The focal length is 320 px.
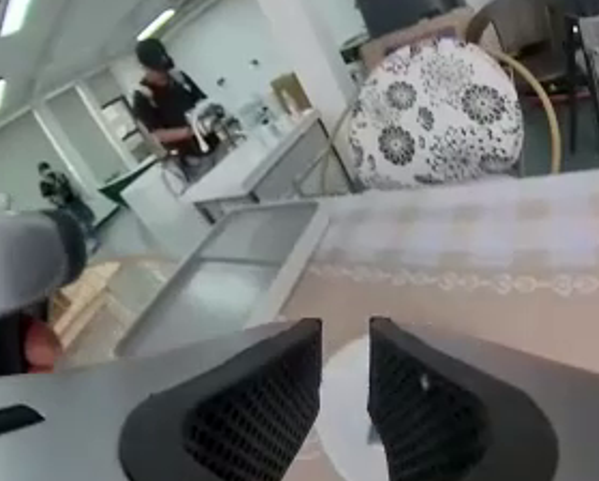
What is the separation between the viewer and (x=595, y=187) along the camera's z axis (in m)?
0.238

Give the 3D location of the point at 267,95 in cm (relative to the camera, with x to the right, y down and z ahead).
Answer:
(-63.0, -259.1, 550.1)

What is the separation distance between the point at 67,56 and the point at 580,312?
5.644 meters

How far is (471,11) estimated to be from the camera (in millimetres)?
1068

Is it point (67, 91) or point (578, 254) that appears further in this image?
point (67, 91)

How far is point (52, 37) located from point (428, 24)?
420.0 centimetres

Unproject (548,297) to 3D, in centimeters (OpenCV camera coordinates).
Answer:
(18.6, 5.2, 21.1)

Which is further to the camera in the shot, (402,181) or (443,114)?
(402,181)

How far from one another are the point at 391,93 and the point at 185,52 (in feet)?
20.699

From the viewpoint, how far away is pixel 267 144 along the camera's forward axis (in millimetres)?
1409

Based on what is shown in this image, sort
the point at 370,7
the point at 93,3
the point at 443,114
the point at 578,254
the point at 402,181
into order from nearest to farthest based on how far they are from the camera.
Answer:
the point at 578,254
the point at 443,114
the point at 402,181
the point at 370,7
the point at 93,3

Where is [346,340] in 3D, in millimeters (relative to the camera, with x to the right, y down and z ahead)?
(41, 91, 294)

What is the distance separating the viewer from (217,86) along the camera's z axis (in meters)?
5.777

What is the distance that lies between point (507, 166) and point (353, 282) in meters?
0.435

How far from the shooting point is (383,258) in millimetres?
341

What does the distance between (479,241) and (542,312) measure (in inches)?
3.76

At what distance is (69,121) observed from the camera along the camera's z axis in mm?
4524

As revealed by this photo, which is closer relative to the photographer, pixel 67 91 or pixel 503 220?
pixel 503 220

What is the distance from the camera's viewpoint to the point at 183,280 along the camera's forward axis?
49.6cm

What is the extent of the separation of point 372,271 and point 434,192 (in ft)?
0.427

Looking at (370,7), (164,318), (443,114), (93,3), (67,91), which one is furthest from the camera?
(67,91)

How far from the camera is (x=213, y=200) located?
1.365 m

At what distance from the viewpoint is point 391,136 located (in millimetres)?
666
